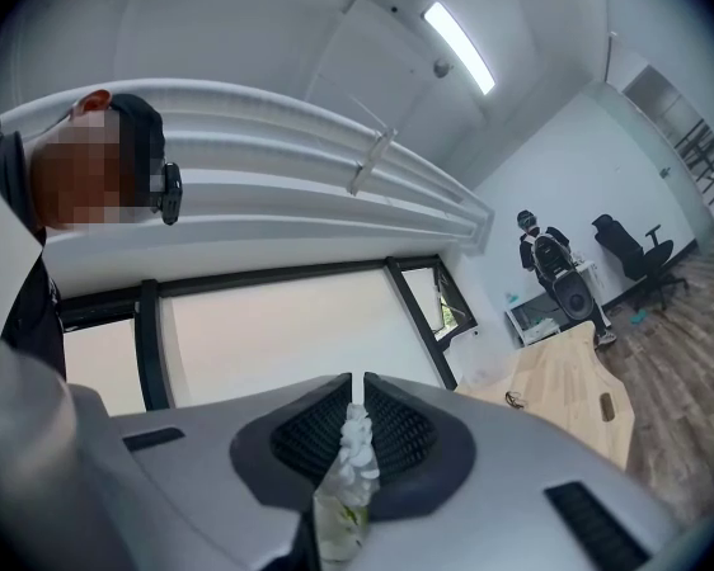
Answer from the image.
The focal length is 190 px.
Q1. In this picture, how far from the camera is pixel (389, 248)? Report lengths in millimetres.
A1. 1439 mm

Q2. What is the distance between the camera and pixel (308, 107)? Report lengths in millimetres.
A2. 544 mm

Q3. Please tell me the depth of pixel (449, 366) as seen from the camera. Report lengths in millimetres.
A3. 1343 mm

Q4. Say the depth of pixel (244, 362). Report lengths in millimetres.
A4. 837 mm

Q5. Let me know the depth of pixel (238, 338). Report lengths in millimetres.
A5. 870 mm

